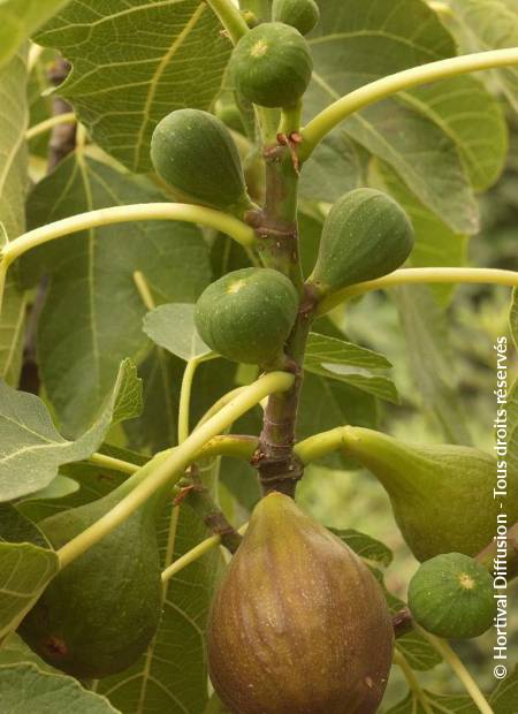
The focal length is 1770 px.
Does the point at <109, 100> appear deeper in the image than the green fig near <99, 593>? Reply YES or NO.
YES.
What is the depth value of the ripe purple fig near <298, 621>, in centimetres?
49.1 centimeters.
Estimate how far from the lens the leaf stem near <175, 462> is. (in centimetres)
51.9 centimeters.
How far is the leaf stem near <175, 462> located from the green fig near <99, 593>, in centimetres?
4.4 centimeters.
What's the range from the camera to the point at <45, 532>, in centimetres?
52.3 centimeters.
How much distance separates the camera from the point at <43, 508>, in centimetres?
59.0 centimeters.
